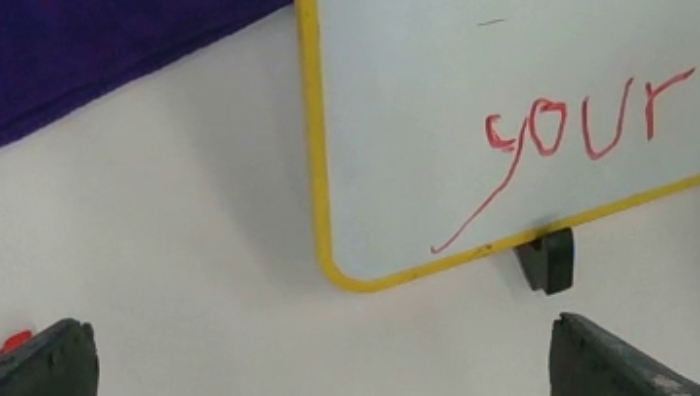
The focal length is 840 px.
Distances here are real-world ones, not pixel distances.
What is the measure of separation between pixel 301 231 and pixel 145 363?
0.088m

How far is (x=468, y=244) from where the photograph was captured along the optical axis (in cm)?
35.5

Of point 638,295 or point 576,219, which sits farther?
point 638,295

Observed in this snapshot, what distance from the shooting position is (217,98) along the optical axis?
0.385 m

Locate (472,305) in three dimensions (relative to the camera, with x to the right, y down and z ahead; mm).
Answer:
(55, 49, 379)

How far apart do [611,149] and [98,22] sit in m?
0.228

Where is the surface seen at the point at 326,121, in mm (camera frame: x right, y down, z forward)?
(-8, -26, 295)

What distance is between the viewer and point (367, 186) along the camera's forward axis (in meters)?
0.318

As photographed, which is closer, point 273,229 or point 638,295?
point 273,229

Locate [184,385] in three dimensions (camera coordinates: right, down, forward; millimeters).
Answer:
(-68, 77, 339)

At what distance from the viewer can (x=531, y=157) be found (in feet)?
1.117

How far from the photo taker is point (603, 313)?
0.393 metres

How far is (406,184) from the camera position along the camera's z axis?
1.064ft

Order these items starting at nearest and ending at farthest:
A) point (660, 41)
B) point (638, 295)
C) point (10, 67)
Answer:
point (660, 41)
point (10, 67)
point (638, 295)

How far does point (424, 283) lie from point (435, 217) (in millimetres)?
49

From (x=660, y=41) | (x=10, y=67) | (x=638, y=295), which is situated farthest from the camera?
(x=638, y=295)

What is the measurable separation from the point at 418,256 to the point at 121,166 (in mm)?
133

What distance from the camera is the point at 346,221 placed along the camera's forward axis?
12.72 inches

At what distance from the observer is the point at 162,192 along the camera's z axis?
0.364 m

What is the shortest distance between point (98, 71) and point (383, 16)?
149mm

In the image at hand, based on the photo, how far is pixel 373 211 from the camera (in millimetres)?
326

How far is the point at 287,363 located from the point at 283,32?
6.19 inches

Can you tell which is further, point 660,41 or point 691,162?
point 691,162
